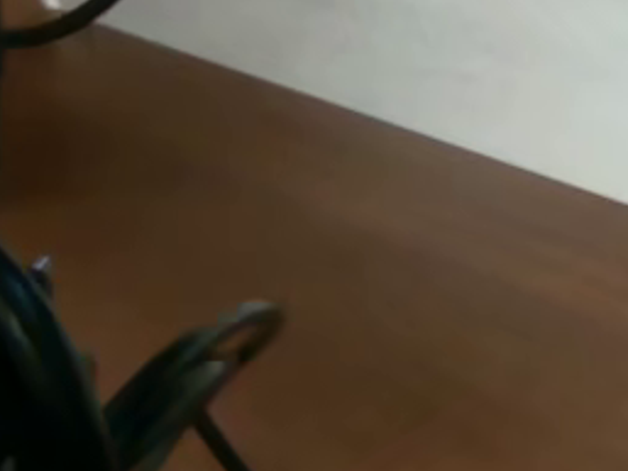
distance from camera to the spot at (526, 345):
59 cm
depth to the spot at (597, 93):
65 cm
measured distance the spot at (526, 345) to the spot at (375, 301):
13 cm
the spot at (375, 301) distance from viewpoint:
64 cm
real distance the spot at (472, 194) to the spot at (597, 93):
15 cm
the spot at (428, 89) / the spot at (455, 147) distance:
7 cm
